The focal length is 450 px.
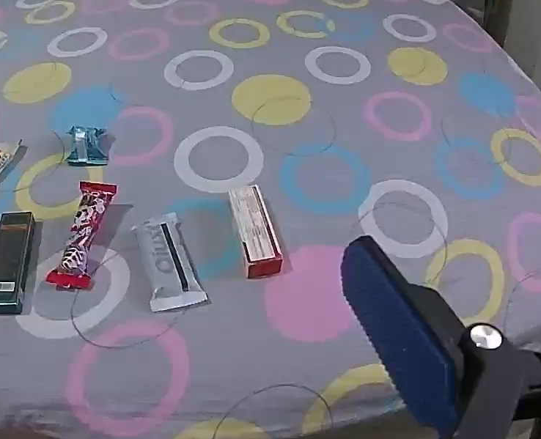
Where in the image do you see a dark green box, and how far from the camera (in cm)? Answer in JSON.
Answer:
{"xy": [9, 262], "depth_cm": 38.0}

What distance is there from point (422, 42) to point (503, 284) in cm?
48.2

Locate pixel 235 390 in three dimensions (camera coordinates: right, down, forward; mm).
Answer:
(-22, 144, 359)

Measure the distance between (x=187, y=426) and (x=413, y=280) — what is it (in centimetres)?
24.8

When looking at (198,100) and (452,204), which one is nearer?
(452,204)

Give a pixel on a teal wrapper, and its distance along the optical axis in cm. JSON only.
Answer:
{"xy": [89, 145], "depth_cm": 49.7}

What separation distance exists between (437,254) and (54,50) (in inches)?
25.87

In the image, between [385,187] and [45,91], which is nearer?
[385,187]

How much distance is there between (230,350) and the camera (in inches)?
14.84

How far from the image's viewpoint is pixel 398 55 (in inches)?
27.66

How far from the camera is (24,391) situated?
0.325 m

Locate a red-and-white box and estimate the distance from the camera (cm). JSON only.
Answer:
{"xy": [255, 233], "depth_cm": 43.1}

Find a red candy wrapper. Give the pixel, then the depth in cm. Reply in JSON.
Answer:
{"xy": [85, 235], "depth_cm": 40.6}

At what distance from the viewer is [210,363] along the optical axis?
36.8cm

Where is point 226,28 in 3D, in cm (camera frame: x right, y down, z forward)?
(-7.0, -33.0, 73.1)

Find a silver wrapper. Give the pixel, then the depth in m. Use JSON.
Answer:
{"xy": [169, 264], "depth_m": 0.420}

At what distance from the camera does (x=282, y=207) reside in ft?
1.595

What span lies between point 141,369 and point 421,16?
0.786 meters

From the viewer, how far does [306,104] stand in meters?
0.602

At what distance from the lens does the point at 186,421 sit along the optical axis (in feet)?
1.129

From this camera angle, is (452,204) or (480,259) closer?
(480,259)

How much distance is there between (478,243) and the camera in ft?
1.536
